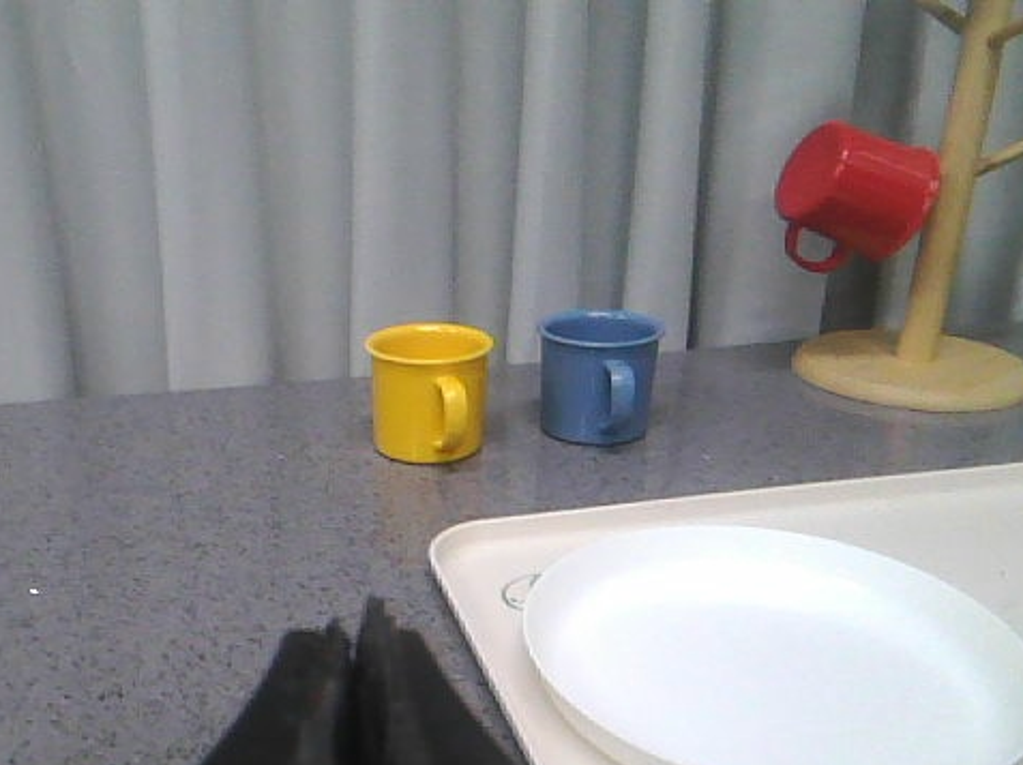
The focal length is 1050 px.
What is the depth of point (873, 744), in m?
0.38
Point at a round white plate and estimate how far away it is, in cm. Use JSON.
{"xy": [781, 676], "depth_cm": 42.2}
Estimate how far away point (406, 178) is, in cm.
75.7
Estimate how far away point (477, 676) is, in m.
0.43
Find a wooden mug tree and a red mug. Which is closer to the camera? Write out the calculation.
Wooden mug tree: at (921, 369), depth ≈ 73.5 cm
Red mug: at (858, 187), depth ≈ 66.5 cm
Depths: 66.5 < 73.5
Closer to the camera: red mug
